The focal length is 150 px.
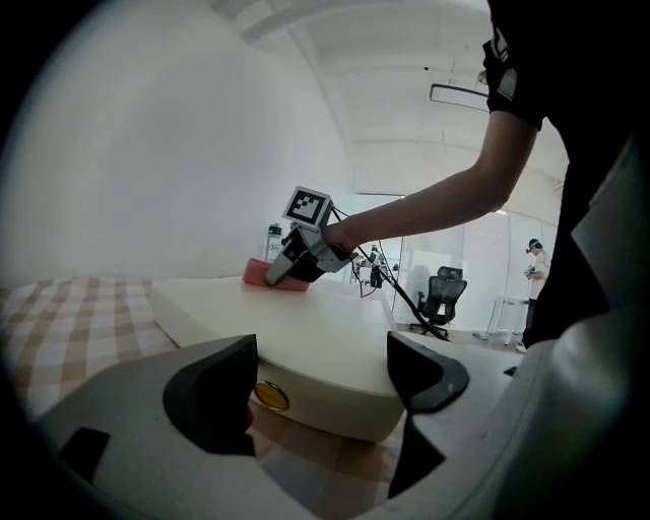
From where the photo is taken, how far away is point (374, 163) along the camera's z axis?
6.974ft

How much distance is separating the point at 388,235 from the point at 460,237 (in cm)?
313.9

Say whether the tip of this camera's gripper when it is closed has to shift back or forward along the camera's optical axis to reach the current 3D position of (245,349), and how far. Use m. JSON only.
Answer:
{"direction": "back", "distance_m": 0.043}

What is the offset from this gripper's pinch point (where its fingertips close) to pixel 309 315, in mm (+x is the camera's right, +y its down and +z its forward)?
(-24, 2, 40)

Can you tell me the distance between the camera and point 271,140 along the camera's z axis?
64.7 centimetres

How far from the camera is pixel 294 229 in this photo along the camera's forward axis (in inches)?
9.96

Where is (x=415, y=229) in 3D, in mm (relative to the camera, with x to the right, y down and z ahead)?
(157, -54, 239)

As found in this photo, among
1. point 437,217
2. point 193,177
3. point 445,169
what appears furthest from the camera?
point 445,169

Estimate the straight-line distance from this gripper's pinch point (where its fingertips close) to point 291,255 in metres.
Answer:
0.18

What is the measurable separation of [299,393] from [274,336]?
4.6 cm

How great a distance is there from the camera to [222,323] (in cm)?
10.7

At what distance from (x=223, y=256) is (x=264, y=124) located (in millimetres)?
659

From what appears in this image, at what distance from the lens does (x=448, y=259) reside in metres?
2.36

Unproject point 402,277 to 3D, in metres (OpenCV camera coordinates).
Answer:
(1.423, 0.317, 2.612)

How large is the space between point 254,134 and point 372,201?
2.30 m

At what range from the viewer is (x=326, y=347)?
0.10m

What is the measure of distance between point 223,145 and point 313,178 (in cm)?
74.9

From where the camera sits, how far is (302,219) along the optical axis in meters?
0.24

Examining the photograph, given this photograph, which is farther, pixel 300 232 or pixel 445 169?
pixel 445 169

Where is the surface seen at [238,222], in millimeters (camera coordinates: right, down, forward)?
(-369, -160, 594)

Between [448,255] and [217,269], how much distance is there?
3.25 meters

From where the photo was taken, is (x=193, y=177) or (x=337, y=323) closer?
(x=337, y=323)

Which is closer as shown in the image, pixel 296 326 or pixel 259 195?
pixel 296 326

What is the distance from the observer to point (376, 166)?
6.992 ft

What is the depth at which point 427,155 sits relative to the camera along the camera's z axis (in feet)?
6.08

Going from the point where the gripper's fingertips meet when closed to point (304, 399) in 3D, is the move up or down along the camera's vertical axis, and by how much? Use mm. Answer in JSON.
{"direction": "down", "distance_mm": 28}

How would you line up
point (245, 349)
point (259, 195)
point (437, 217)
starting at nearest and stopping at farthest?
point (245, 349) → point (437, 217) → point (259, 195)
